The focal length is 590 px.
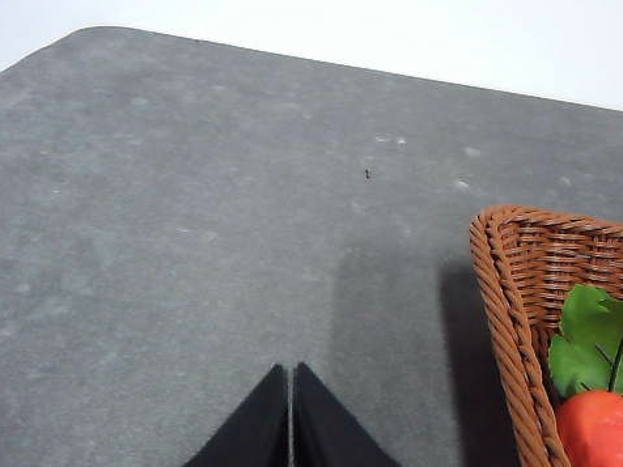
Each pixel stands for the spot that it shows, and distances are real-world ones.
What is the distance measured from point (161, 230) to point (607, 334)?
0.258 meters

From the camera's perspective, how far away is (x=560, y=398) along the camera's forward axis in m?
0.256

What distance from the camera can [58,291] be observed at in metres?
0.317

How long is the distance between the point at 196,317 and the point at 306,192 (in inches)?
6.41

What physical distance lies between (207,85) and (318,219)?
264mm

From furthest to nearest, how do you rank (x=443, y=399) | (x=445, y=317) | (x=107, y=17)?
(x=107, y=17) > (x=445, y=317) > (x=443, y=399)

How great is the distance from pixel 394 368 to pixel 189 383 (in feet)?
0.342

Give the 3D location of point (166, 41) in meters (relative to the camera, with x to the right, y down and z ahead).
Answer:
(-0.175, -0.233, 0.720)

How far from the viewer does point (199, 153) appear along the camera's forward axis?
0.478 meters

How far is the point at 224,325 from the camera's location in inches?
12.39

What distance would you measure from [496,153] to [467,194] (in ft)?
0.341

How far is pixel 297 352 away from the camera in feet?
1.003

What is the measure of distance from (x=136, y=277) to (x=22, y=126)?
21.9 cm

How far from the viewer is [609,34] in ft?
2.271

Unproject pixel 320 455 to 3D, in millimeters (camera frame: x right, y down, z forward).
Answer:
(1, 33, 88)

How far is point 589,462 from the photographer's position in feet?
0.709

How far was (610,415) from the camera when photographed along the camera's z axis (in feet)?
0.742

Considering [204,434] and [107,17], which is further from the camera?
[107,17]

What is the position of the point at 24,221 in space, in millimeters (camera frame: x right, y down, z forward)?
(-177, -7, 365)

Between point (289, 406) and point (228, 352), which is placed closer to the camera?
point (289, 406)

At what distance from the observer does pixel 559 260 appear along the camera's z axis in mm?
331

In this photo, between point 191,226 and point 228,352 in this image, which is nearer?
point 228,352

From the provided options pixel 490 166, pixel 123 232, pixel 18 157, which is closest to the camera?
pixel 123 232
